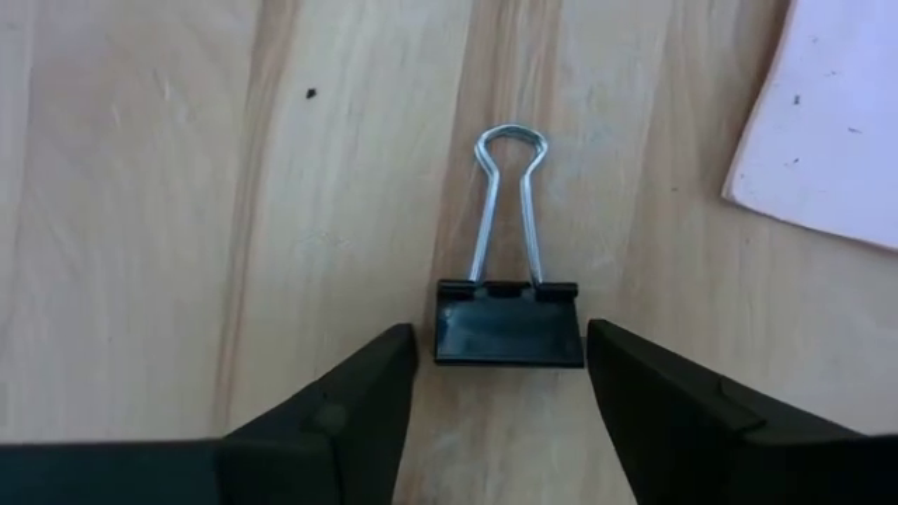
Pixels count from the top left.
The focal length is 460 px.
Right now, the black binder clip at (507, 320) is 1 cm from the gripper tips.
